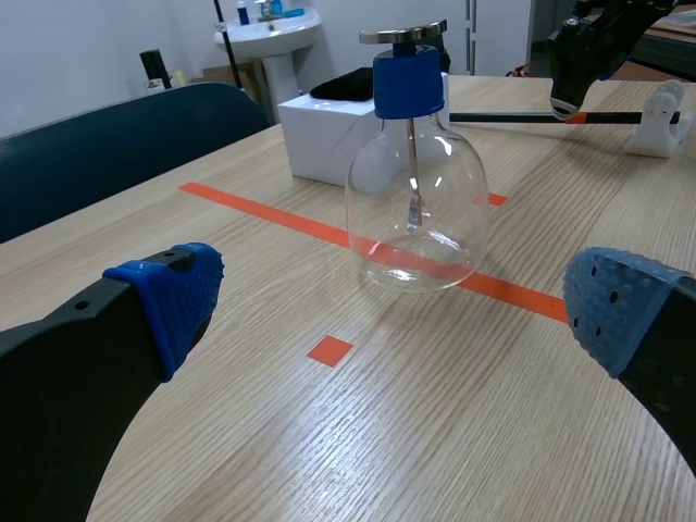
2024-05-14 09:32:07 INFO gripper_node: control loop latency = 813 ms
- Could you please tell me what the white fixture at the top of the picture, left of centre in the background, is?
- A pedestal sink
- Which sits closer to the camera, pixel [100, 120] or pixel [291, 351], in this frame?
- pixel [291, 351]
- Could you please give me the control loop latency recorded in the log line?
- 813 ms
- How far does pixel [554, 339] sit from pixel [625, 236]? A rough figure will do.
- approximately 13 centimetres
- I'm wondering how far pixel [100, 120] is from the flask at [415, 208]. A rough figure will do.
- approximately 50 centimetres
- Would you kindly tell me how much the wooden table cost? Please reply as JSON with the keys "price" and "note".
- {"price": null, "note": "The photo can't show what the table cost."}
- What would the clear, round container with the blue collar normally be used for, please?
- Holding liquid
